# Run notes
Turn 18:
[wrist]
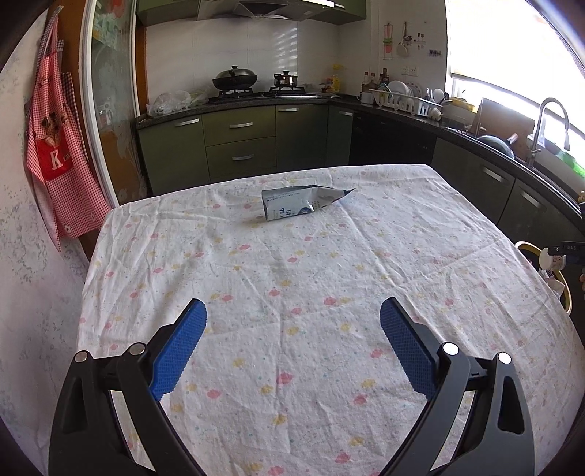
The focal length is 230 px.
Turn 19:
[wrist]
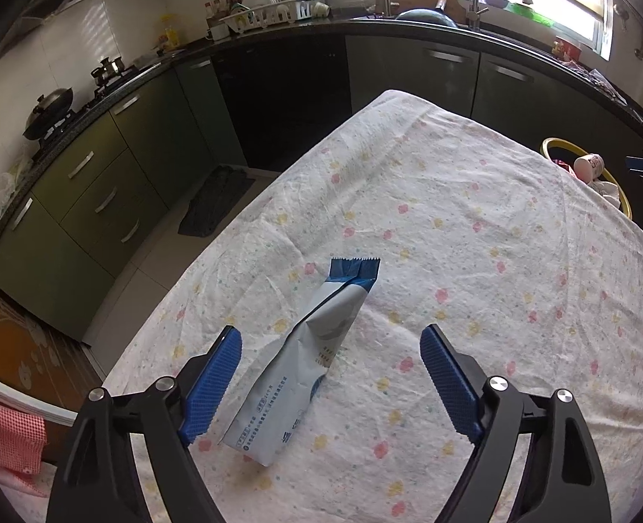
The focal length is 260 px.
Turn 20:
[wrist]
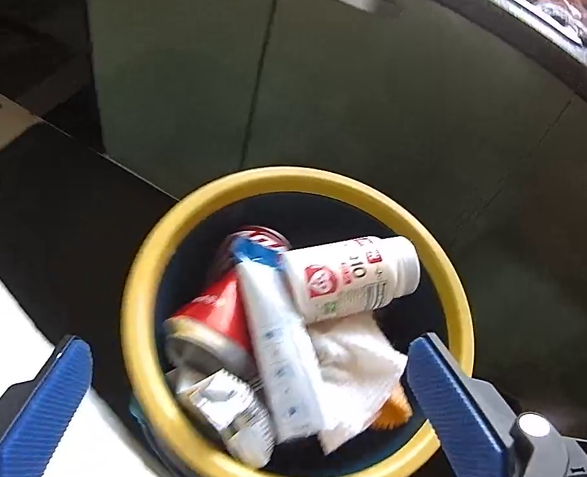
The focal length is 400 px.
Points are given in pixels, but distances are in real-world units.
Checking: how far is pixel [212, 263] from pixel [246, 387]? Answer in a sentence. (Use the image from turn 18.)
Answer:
The Euclidean distance from pixel [212, 263] to pixel [246, 387] measures 129 millimetres.
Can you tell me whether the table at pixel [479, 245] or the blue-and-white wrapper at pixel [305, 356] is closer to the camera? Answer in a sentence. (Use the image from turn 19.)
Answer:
From the camera's viewpoint, the closer of the table at pixel [479, 245] and the blue-and-white wrapper at pixel [305, 356] is the blue-and-white wrapper.
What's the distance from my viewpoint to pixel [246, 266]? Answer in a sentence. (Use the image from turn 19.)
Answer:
The distance between the lens and pixel [246, 266] is 154 millimetres.
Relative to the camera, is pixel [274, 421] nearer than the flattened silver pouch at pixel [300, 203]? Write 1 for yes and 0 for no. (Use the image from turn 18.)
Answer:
1
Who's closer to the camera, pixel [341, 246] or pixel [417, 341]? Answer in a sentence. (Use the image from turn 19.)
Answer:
Checking pixel [341, 246] against pixel [417, 341], the one with less depth is pixel [417, 341].
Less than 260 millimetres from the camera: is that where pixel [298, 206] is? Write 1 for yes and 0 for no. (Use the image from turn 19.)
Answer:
1
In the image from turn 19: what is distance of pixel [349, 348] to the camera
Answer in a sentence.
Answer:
The estimated depth of pixel [349, 348] from the camera is 142 millimetres.
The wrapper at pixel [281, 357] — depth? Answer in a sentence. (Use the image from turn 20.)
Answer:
The wrapper at pixel [281, 357] lies at roughly 211 millimetres from the camera.
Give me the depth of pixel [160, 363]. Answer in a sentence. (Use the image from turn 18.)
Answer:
The z-distance from the camera to pixel [160, 363] is 61 millimetres.
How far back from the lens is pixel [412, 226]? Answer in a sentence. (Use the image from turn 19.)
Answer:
The camera is separated from pixel [412, 226] by 184 millimetres.
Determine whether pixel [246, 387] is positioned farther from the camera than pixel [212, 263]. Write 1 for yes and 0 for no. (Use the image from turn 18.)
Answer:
0
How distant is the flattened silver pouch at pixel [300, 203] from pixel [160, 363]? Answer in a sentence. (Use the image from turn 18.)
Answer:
Between pixel [160, 363] and the flattened silver pouch at pixel [300, 203], the distance is 245 millimetres.
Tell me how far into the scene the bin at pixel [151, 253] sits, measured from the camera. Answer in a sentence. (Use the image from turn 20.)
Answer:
From the look of it, the bin at pixel [151, 253] is 238 millimetres from the camera.
